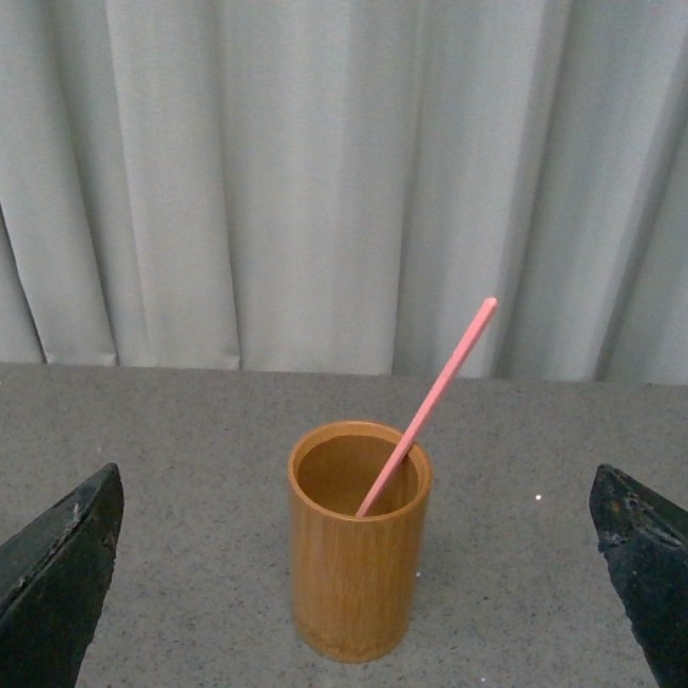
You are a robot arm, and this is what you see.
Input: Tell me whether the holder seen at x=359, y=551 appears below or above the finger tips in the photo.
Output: below
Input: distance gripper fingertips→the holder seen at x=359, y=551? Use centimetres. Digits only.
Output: 21.9
